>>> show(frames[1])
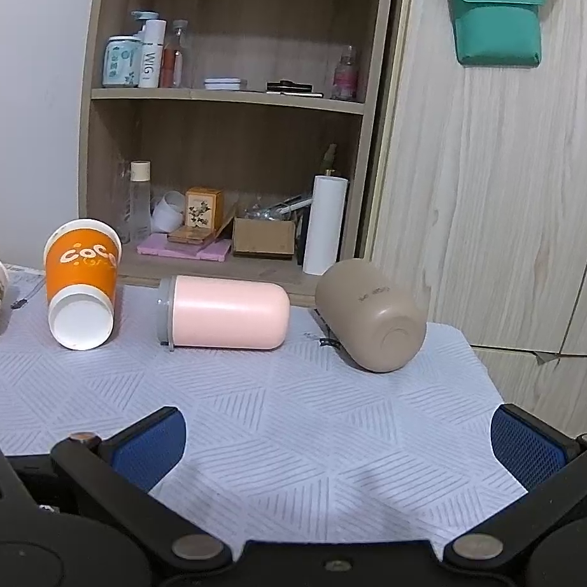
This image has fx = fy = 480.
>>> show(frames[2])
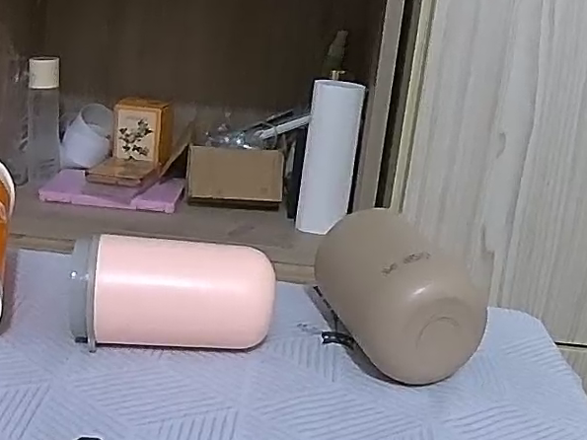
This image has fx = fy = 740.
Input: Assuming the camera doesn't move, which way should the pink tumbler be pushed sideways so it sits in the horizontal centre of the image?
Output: right
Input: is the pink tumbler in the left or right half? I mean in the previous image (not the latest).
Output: left
